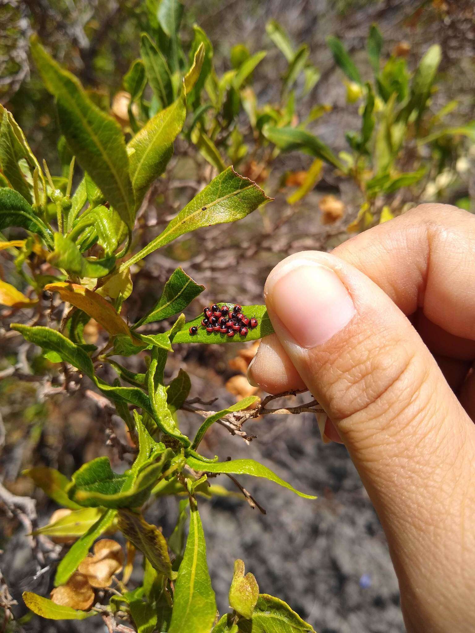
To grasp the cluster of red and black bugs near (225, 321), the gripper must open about 0.3 in.
